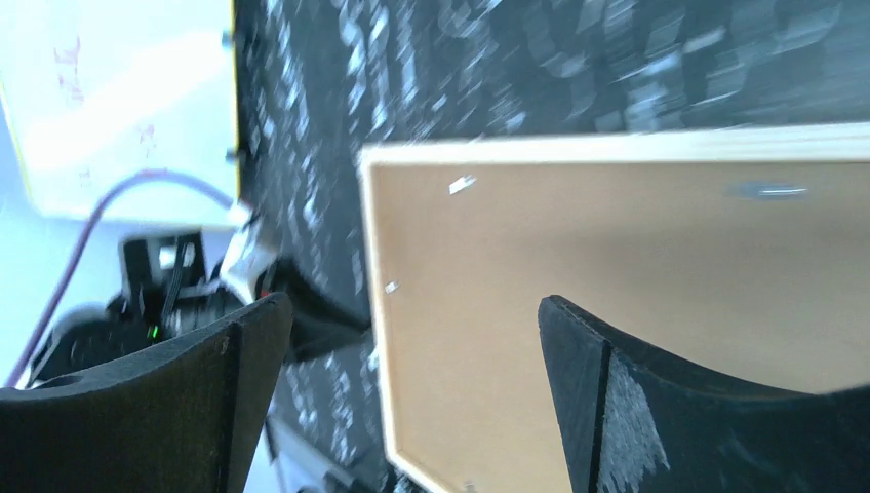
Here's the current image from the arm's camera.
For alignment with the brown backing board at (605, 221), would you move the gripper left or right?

Right, judging by the image.

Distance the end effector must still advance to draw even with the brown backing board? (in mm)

104 mm ahead.

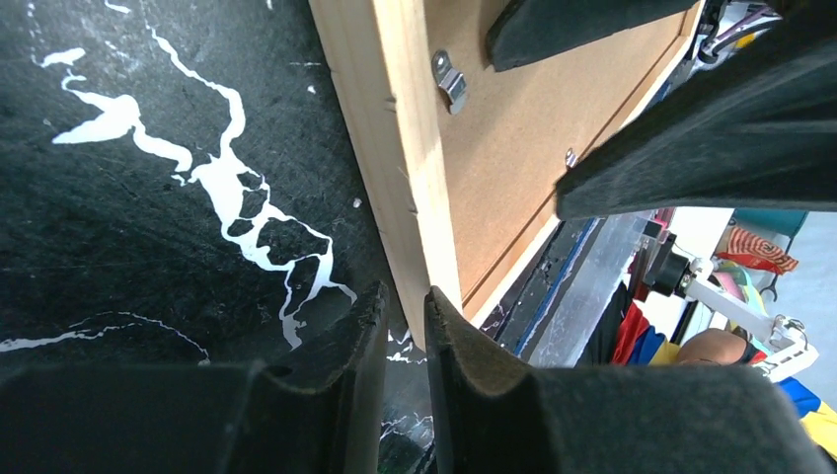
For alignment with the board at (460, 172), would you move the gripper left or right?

Right, judging by the image.

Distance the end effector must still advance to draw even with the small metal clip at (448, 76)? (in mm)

33 mm ahead.

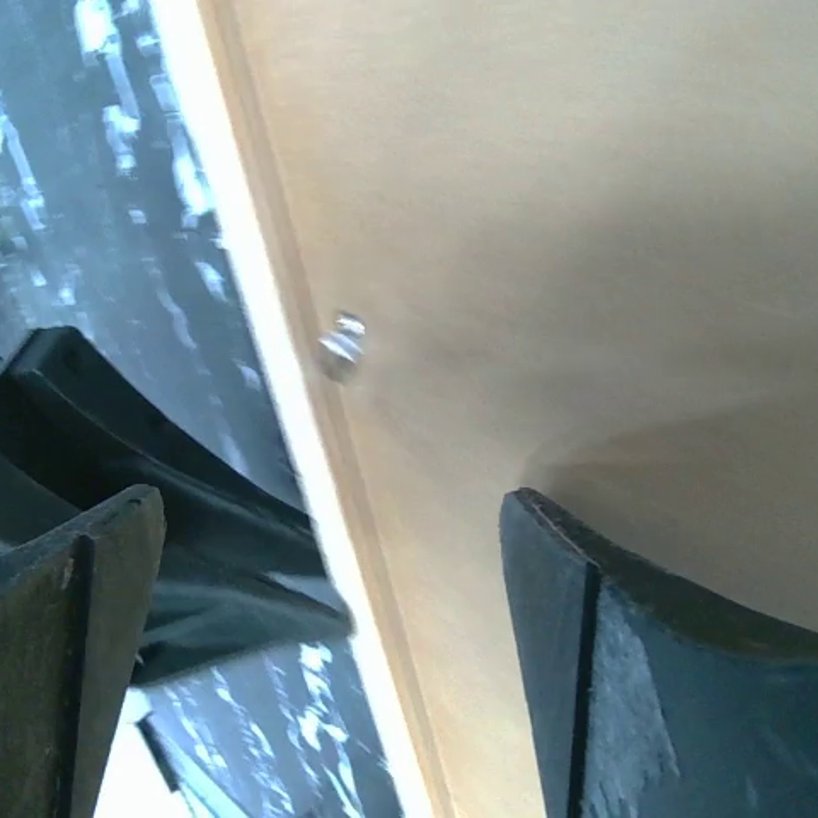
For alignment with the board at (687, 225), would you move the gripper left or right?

Right, judging by the image.

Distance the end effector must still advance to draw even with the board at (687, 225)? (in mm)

10 mm ahead.

